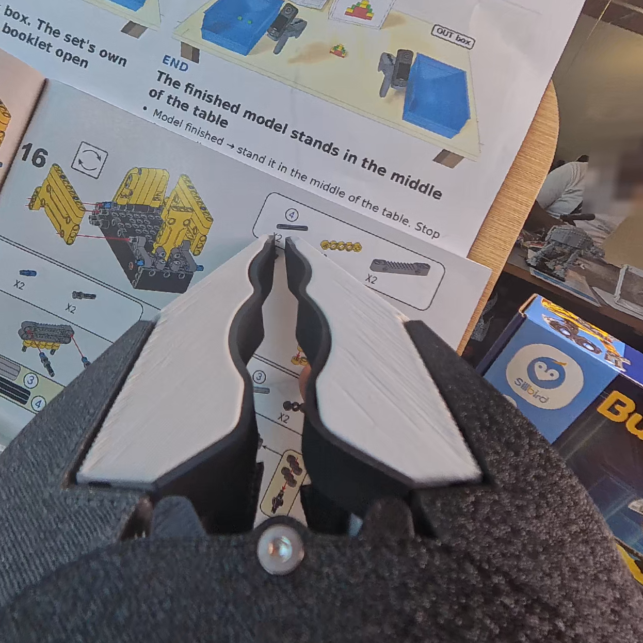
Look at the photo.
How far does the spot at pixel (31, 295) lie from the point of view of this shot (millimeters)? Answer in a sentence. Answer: The camera sees the spot at pixel (31, 295) at a depth of 151 millimeters.
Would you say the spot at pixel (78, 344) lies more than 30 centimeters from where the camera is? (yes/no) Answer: no
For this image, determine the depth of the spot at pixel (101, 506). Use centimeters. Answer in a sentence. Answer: The camera is separated from the spot at pixel (101, 506) by 6.0 centimeters.
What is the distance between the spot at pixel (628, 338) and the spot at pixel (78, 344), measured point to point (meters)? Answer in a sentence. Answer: The actual distance between the spot at pixel (628, 338) and the spot at pixel (78, 344) is close to 1.848 meters.
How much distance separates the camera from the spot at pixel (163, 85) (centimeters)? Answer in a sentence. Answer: Relative to the camera, the spot at pixel (163, 85) sits at a depth of 14.8 centimeters.
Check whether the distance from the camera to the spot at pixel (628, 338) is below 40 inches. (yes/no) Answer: no
